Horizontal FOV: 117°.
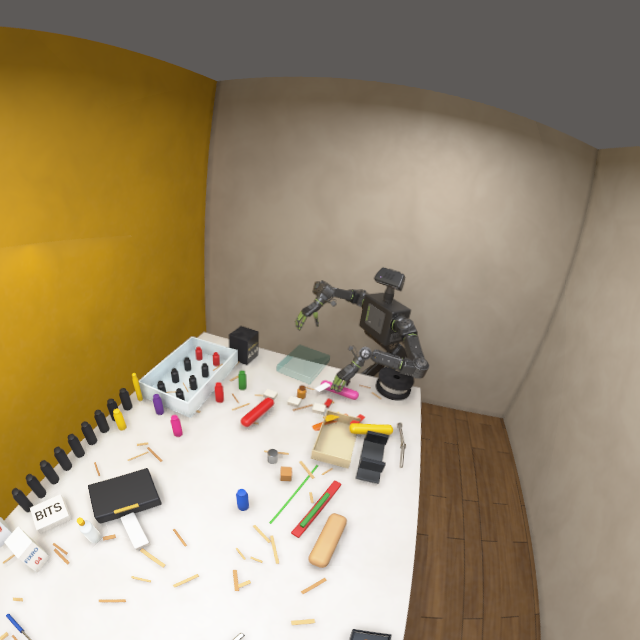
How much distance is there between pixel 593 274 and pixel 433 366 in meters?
1.56

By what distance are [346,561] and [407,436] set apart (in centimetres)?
71.5

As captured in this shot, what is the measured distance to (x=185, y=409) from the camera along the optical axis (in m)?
1.32

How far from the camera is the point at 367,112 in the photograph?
6.263ft

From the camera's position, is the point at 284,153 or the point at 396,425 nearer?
the point at 396,425

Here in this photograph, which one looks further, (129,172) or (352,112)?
(352,112)

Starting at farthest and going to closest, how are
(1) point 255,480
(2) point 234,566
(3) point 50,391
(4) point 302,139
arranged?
(4) point 302,139
(3) point 50,391
(1) point 255,480
(2) point 234,566

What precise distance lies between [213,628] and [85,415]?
1662 millimetres

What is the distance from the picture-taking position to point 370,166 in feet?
6.83

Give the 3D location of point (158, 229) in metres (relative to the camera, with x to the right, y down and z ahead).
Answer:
(-1.187, -0.665, 2.028)

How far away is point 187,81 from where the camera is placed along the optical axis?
1.71 meters

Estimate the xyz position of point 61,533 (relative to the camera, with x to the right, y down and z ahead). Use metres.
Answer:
(-0.924, 0.763, 0.655)

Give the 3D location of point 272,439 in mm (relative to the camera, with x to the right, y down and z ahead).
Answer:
(-211, 531, 1312)

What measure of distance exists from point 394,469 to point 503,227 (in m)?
1.87

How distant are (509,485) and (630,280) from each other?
5.690 feet

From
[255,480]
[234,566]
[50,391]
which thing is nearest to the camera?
[234,566]

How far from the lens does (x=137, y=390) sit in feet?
4.35

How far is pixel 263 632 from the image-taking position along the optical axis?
0.58 m

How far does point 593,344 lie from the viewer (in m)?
1.51

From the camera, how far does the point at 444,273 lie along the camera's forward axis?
2.27 metres

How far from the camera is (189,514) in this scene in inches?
35.74

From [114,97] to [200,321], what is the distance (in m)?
2.17
